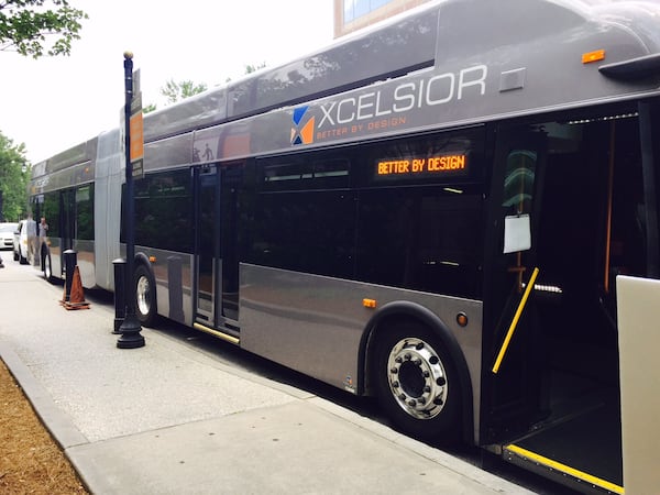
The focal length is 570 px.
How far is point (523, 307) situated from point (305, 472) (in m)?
1.92

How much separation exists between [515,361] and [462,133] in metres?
1.72

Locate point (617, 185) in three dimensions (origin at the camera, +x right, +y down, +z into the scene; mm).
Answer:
(2748, -594, 5473)

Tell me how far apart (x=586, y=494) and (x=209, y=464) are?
2.47 metres

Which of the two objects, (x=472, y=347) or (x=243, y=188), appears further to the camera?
(x=243, y=188)

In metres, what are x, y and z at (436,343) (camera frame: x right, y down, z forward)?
(0.79, 0.72, 4.28)

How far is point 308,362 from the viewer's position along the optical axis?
224 inches

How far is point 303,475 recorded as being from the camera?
12.7 ft

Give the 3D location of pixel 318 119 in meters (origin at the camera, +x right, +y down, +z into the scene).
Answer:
(-0.11, -1.23, 5.52)

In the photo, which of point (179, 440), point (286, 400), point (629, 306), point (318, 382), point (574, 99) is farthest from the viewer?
point (318, 382)

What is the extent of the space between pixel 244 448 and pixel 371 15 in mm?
36619

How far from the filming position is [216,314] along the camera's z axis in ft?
24.7

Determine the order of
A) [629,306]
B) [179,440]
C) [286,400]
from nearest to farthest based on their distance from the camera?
[629,306], [179,440], [286,400]

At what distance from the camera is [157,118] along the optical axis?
9203mm

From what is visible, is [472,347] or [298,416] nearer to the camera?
[472,347]

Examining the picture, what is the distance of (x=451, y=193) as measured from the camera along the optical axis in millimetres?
4172

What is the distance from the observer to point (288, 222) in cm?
594

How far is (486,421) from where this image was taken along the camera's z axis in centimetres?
400

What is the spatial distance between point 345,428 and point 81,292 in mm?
8283

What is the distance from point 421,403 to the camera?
4449 millimetres

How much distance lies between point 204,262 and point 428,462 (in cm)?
458

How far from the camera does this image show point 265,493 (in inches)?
143

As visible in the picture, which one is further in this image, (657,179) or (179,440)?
(179,440)
